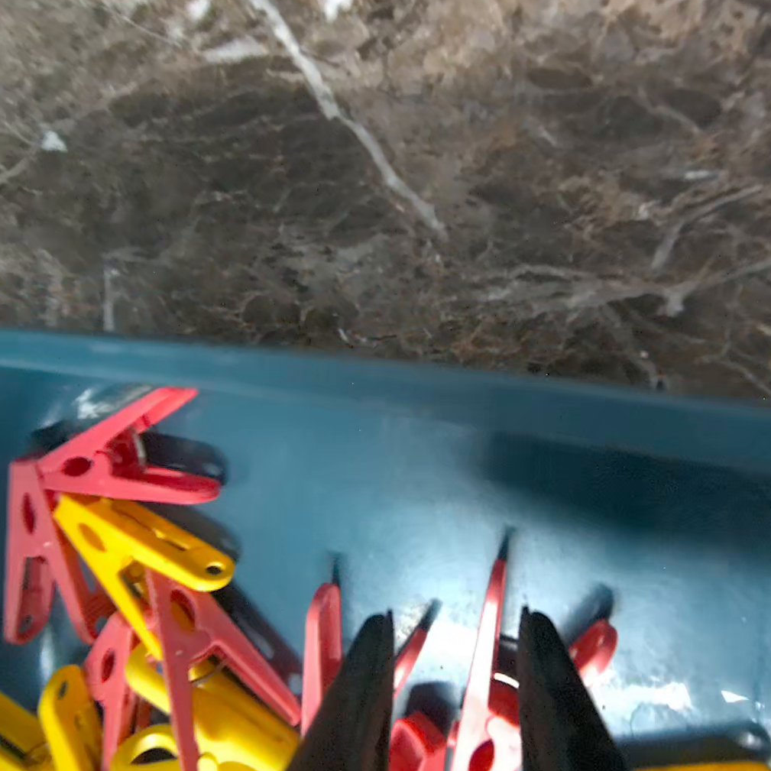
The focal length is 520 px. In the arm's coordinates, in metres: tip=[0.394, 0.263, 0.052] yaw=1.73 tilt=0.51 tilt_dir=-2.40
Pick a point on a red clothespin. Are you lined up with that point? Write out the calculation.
Red clothespin: pixel (490, 623)
Going straight down, the gripper lands at: (493, 554)
Offset right in the picture ≈ 0.000 m
Offset up in the picture ≈ -0.014 m
Picture right, in the arm's axes = (cos(yaw), sin(yaw)) = (cos(1.73), sin(1.73)) = (-0.159, 0.987)
Picture up, in the arm's axes = (-sin(yaw), cos(yaw)) = (-0.987, -0.159)
Move = offset right × picture right + offset up × picture up = 0.000 × (-0.159, 0.987) + (-0.014) × (-0.987, -0.159) = (0.014, 0.002) m
New position = tip + move = (0.394, 0.263) + (0.014, 0.002) = (0.408, 0.265) m
Distance to move = √(0.014² + 0.002²) = 0.014 m
Lined up (within 0.02 m)? 0.014 < 0.02, so yes
